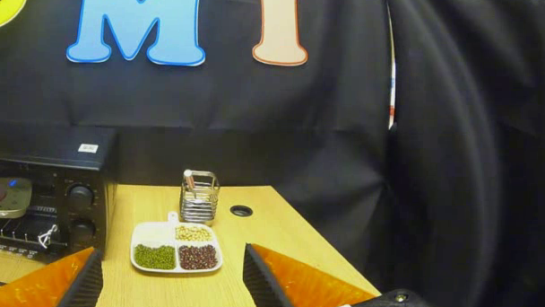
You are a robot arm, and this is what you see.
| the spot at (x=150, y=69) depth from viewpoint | 23.2in. |
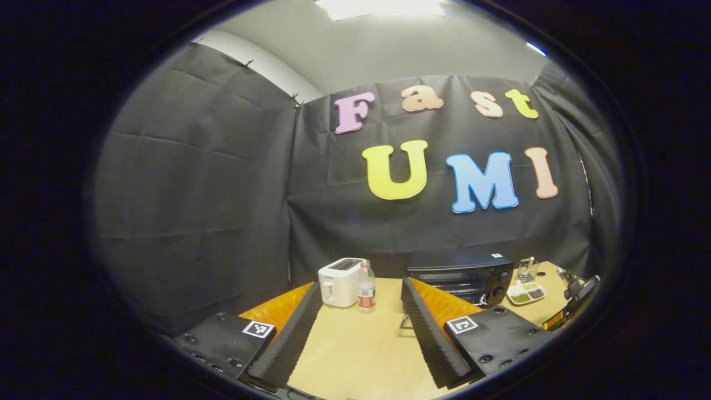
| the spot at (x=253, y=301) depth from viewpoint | 28.3in. |
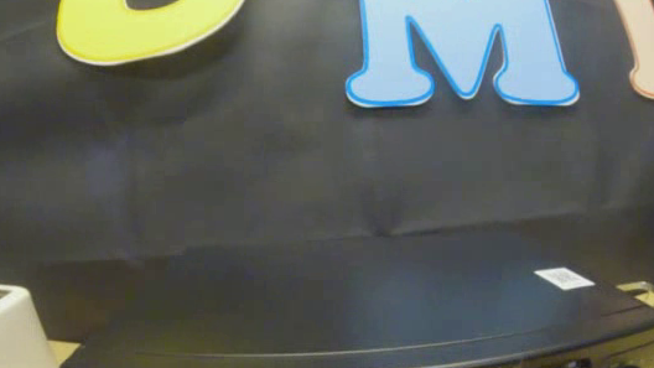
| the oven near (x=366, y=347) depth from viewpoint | 6.7in. |
